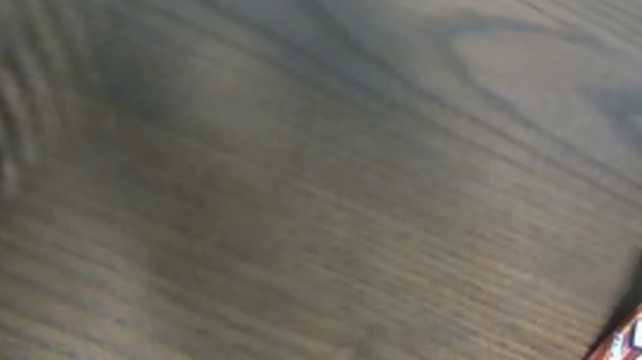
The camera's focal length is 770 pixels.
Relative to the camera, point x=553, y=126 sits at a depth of 42.8 centimetres.
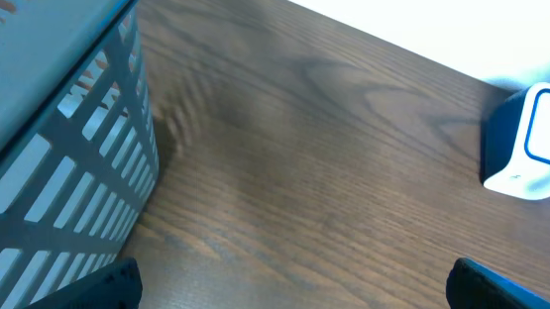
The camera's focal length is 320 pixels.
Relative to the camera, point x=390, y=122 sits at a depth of 41.6 centimetres.
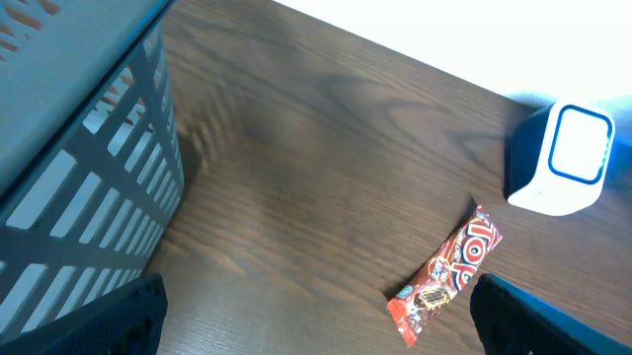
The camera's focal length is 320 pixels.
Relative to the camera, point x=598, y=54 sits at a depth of 37.4 centimetres.
